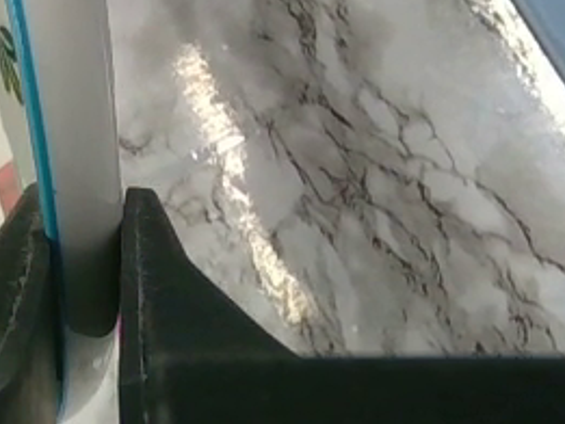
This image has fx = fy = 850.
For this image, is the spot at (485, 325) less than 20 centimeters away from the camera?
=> no
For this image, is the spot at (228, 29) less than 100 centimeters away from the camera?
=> yes
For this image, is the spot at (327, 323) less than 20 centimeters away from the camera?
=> no
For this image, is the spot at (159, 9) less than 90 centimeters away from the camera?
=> yes
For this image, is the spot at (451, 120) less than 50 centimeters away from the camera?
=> yes
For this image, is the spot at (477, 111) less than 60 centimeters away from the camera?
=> yes
